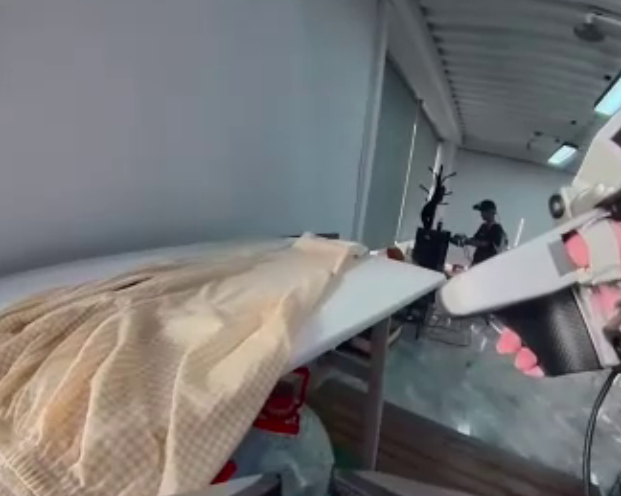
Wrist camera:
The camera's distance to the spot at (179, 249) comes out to 716 mm.
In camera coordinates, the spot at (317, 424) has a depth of 569 mm.
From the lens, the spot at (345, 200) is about 1908 mm away.
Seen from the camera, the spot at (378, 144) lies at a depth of 2683 mm.
